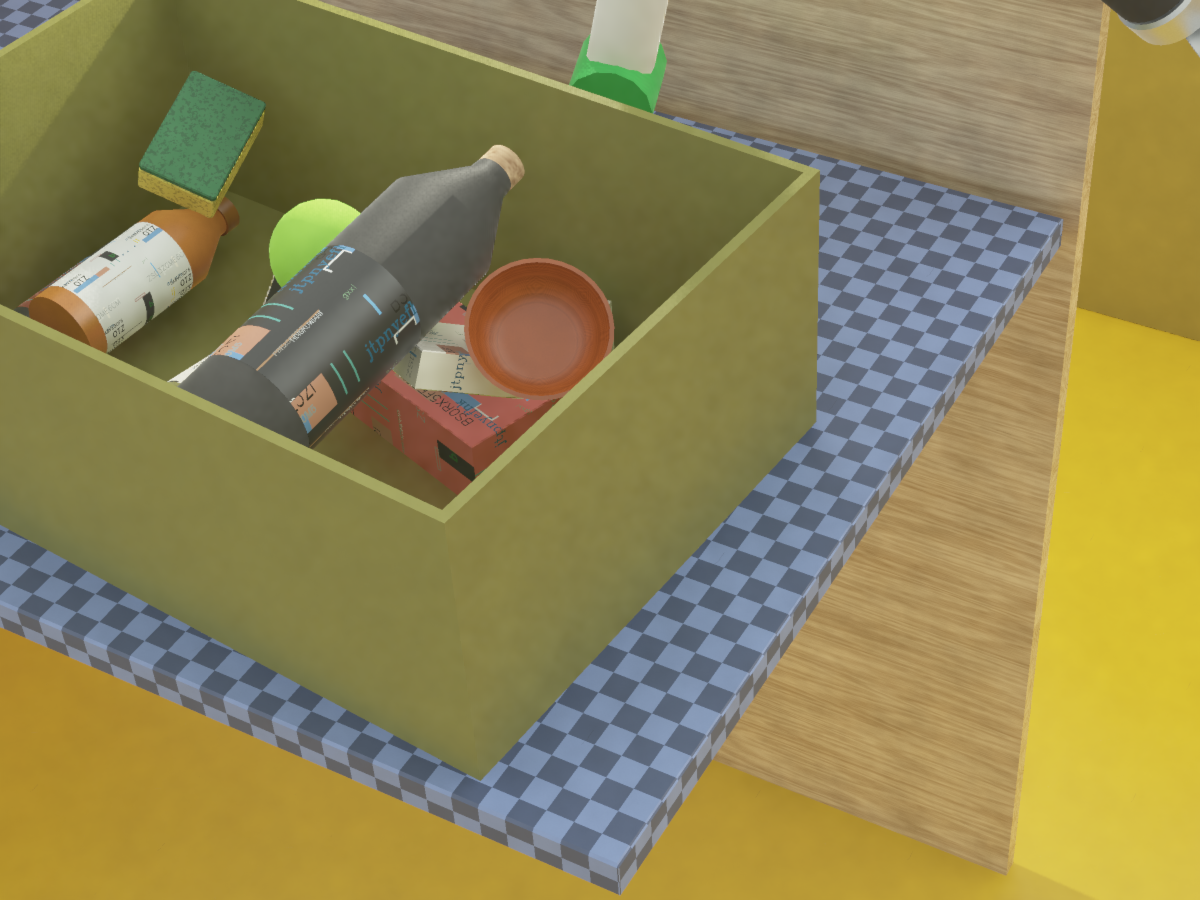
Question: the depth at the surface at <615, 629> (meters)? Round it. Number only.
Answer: 1.4

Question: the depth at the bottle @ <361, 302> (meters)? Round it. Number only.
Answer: 1.4

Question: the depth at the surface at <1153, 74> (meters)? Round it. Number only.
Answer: 2.8

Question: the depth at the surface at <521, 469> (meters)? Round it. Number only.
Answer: 1.3

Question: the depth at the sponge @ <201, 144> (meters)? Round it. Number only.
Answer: 1.7

